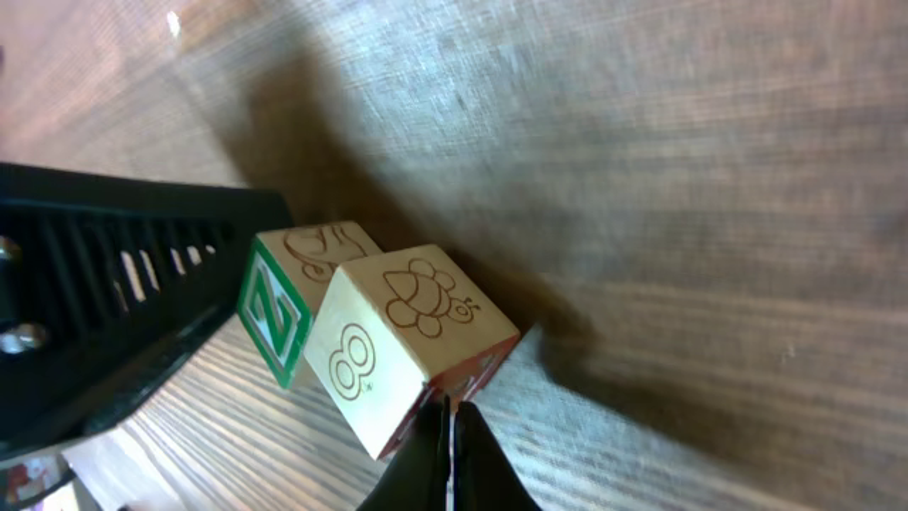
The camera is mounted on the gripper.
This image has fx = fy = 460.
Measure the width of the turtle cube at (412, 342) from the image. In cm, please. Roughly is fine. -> Around 4 cm across.
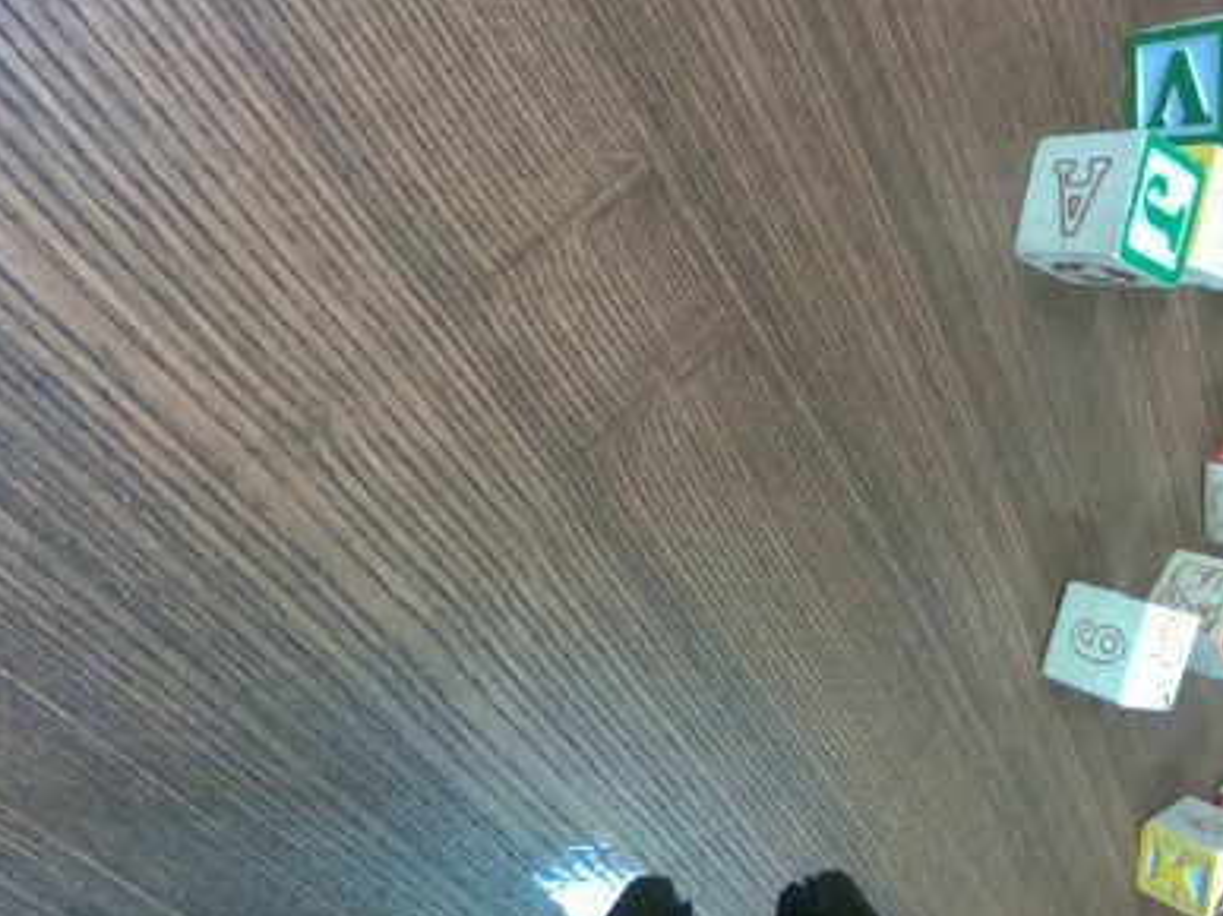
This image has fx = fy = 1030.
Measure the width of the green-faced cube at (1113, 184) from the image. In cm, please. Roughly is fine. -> Around 4 cm across.
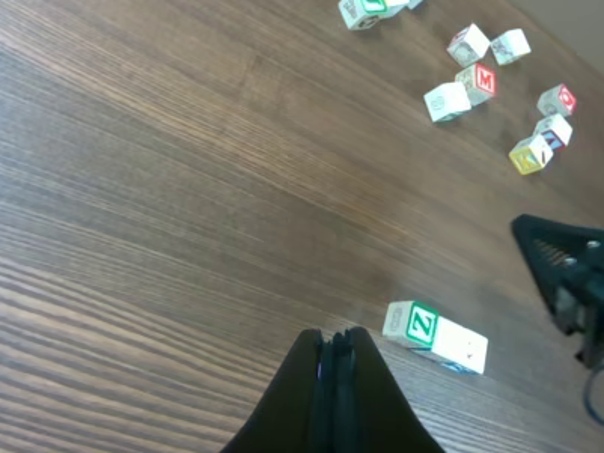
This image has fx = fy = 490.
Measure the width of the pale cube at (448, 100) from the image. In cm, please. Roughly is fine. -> Around 4 cm across.
